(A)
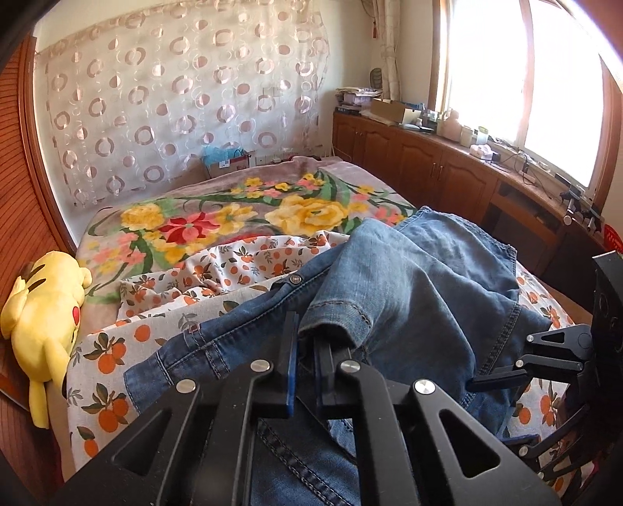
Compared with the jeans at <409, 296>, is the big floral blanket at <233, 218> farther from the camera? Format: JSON {"value": true}
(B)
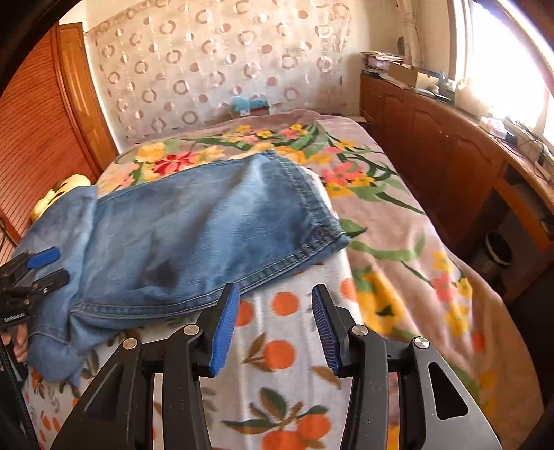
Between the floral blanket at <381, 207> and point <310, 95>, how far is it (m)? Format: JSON {"value_m": 1.497}
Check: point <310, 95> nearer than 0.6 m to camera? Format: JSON {"value": false}
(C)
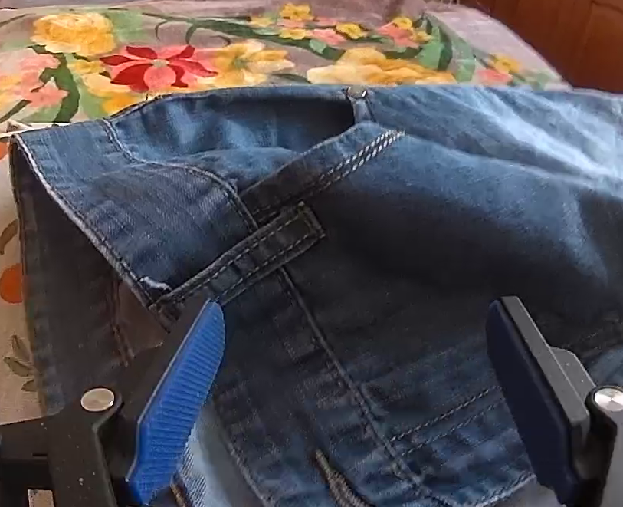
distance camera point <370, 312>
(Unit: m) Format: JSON {"value_m": 0.150}
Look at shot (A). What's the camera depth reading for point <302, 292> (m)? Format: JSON {"value_m": 0.192}
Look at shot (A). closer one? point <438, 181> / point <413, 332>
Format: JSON {"value": "point <413, 332>"}
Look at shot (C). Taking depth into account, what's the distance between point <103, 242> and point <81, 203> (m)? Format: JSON {"value_m": 0.021}
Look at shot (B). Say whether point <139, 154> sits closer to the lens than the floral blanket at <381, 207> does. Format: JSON {"value": false}
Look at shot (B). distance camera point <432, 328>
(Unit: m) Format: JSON {"value_m": 0.282}
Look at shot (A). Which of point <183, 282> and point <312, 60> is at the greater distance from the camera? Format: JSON {"value": "point <312, 60>"}
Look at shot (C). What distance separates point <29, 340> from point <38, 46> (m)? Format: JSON {"value_m": 0.891}
